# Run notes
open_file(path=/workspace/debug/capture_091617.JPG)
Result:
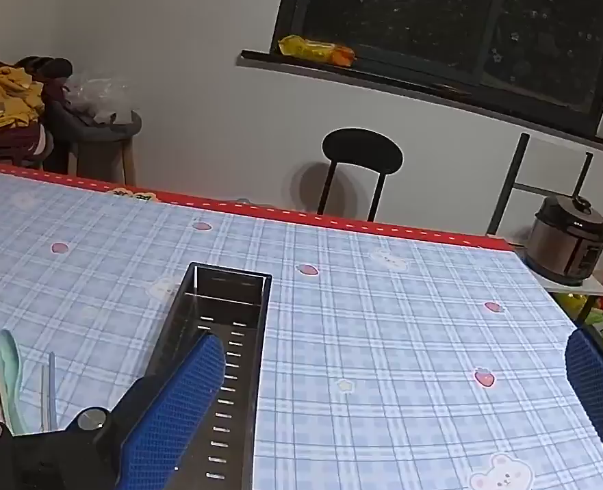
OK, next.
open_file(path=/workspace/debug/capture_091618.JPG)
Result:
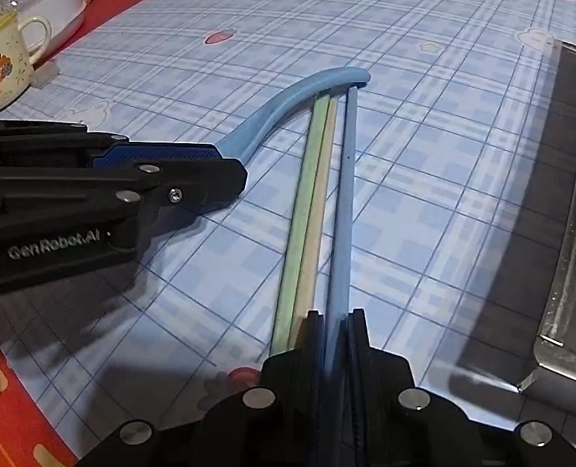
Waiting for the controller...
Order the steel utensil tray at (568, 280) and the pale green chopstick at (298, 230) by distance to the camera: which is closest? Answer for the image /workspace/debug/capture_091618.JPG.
the steel utensil tray
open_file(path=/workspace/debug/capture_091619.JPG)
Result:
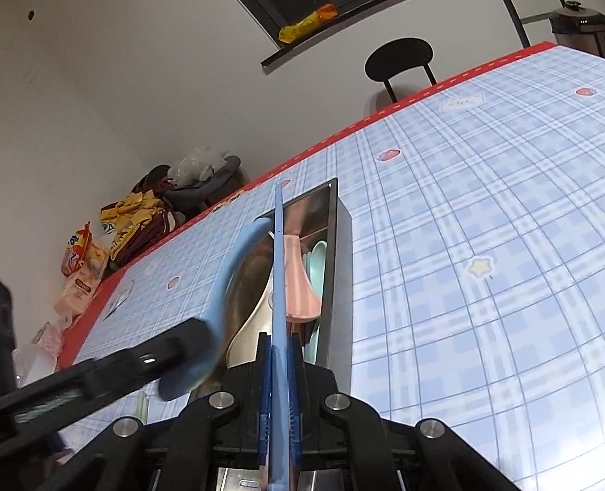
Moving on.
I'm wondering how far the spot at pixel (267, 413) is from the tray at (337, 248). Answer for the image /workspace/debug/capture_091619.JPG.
approx. 0.5 ft
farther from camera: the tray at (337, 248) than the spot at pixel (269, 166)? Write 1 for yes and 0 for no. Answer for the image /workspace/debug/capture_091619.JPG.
0
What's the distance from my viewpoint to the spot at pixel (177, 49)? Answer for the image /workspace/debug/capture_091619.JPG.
approx. 3.3 ft
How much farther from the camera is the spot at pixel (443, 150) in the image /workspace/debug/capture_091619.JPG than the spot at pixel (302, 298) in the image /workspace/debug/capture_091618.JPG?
0.5 ft
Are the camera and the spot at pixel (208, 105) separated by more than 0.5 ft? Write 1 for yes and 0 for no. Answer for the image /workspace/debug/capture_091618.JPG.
1
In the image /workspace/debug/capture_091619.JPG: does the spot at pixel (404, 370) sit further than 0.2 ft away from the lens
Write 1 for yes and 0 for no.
1
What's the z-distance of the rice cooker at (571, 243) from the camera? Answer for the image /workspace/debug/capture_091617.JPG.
approx. 3.8 ft
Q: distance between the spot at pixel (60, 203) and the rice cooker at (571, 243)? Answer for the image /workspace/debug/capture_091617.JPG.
approx. 4.6 ft
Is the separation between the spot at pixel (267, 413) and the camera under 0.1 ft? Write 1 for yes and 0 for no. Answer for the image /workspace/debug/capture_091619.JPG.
0
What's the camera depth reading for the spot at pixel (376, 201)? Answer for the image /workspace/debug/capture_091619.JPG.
approx. 0.9 ft
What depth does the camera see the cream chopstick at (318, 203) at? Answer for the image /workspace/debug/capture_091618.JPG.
approx. 0.6 ft
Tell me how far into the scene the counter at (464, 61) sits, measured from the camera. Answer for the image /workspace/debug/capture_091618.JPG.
approx. 0.7 ft
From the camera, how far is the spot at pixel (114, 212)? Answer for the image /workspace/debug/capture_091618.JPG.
approx. 0.3 ft
